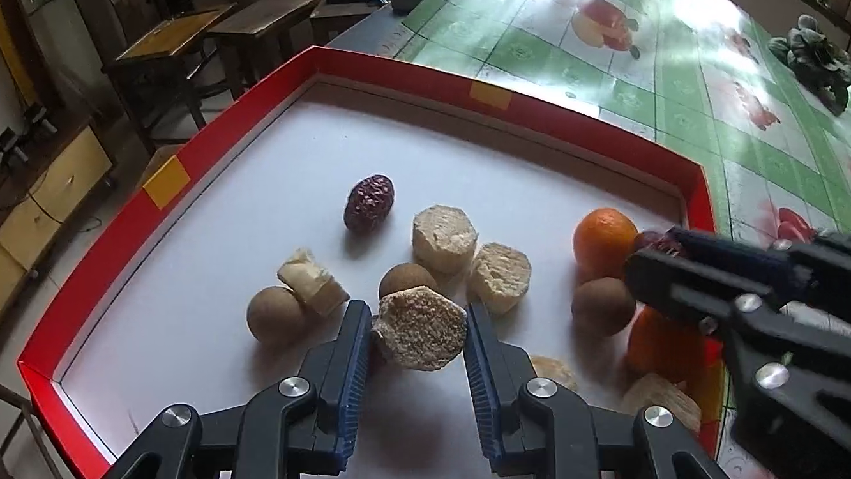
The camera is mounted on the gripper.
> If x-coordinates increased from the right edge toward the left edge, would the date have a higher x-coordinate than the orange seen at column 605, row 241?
Yes
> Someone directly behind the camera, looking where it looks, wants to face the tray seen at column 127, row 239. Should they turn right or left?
Left
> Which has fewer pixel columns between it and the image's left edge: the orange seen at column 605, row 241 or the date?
The date
